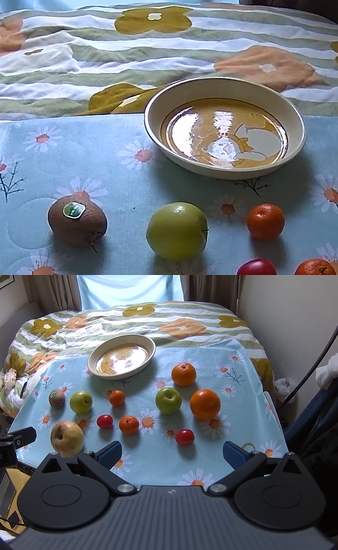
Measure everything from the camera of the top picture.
I need to know: is pixel <208, 127> over 62 centimeters from the camera? Return a boolean.
Answer: false
Please report the distance between the lens and pixel <108, 254>.
Answer: That's 33.1 centimeters.
For this image, determine the depth of the bowl at <297, 117>.
Answer: Roughly 45.2 centimeters from the viewpoint.
